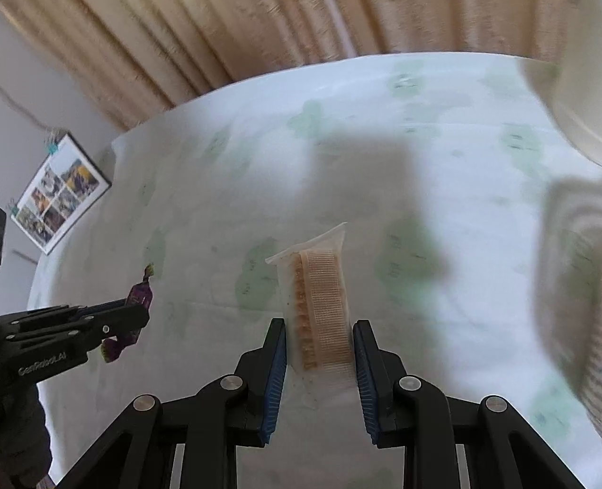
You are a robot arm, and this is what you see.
Range to point x=118, y=217? Tell me briefly.
Depth: 39.0 cm.
whats closer to the camera point x=176, y=28 or point x=109, y=212
Tell me briefly.
I'd say point x=109, y=212.
From the camera, how far is point x=206, y=195? Tell me briefly.
Estimated at 31.8 cm.
Is it more than 70 cm from the camera to point x=124, y=265? Answer yes or no.
no
What is the distance between the camera and point x=225, y=177? Tell me briefly.
Depth: 31.8 cm.
From this vantage point, how far off is point x=442, y=368? Tell me briefly.
It's about 15.9 cm away.
